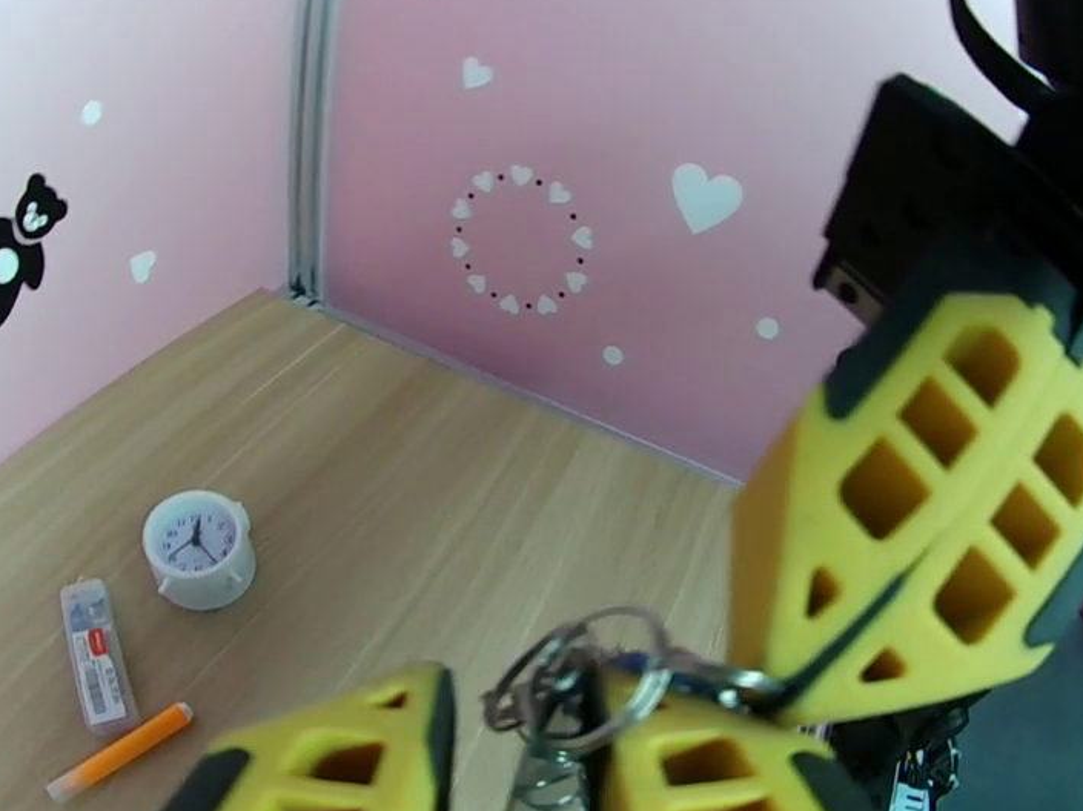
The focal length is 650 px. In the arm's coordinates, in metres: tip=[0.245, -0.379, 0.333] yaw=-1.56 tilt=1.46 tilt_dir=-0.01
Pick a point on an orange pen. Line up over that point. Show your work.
Orange pen: at (119, 750)
Where the gripper would land: below the image
Offset right in the image: about -0.218 m
Offset up in the image: about 0.060 m
Image right, in the arm's axes = (cos(yaw), sin(yaw)) = (cos(-1.56), sin(-1.56)) = (0.011, -1.000)
Image up, in the arm's axes = (-sin(yaw), cos(yaw)) = (1.000, 0.011)
Move = offset right * image right + offset up * image up = -0.218 * (0.011, -1.000) + 0.060 * (1.000, 0.011) = (0.058, 0.219) m
Goal = tip + move = (0.245, -0.379) + (0.058, 0.219) = (0.303, -0.160) m
Length of the move = sqrt(0.058^2 + 0.219^2) = 0.227 m
Already lined up (within 0.02 m)? 0.227 >= 0.02, so no
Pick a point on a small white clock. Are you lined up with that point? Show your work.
Small white clock: at (202, 549)
Where the gripper would land: below the image
Offset right in the image: about -0.197 m
Offset up in the image: about 0.233 m
Image right, in the arm's axes = (cos(yaw), sin(yaw)) = (cos(-1.56), sin(-1.56)) = (0.011, -1.000)
Image up, in the arm's axes = (-sin(yaw), cos(yaw)) = (1.000, 0.011)
Move = offset right * image right + offset up * image up = -0.197 * (0.011, -1.000) + 0.233 * (1.000, 0.011) = (0.231, 0.200) m
Goal = tip + move = (0.245, -0.379) + (0.231, 0.200) = (0.476, -0.179) m
Length of the move = sqrt(0.231^2 + 0.200^2) = 0.306 m
Lined up (within 0.02 m)? 0.306 >= 0.02, so no
